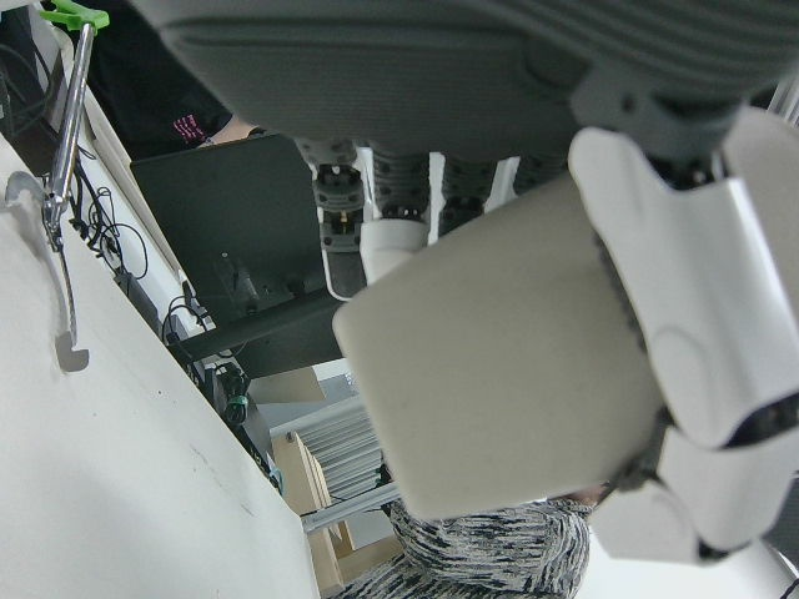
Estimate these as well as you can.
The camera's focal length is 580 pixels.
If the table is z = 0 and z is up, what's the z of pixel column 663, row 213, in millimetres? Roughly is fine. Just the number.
257
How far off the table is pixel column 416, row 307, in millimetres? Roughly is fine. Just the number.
228
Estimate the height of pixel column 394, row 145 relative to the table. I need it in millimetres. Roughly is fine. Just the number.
232
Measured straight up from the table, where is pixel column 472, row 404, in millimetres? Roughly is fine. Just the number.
232
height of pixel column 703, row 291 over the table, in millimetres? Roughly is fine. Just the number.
258
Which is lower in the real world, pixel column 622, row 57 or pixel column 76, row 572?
pixel column 76, row 572
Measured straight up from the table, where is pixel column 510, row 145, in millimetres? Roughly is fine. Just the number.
251
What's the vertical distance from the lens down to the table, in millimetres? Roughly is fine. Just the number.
211
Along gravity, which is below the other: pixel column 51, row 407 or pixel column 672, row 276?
pixel column 51, row 407
